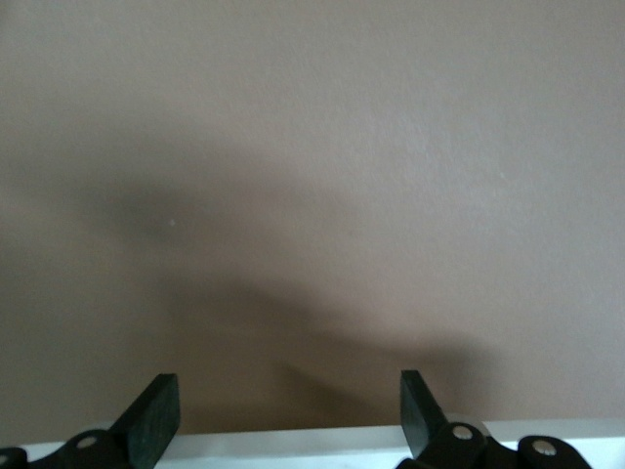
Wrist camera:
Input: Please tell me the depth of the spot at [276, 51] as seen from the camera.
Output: 18.2 centimetres
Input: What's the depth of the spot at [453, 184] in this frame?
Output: 19.7 centimetres
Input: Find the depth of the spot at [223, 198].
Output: 19.6 centimetres
